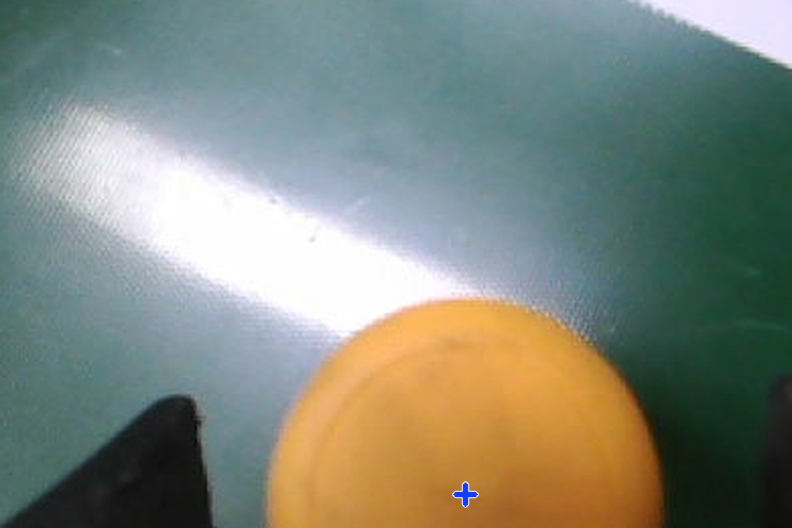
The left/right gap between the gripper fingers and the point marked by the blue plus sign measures 0.003 meters left.
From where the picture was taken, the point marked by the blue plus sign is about 0.106 meters away.
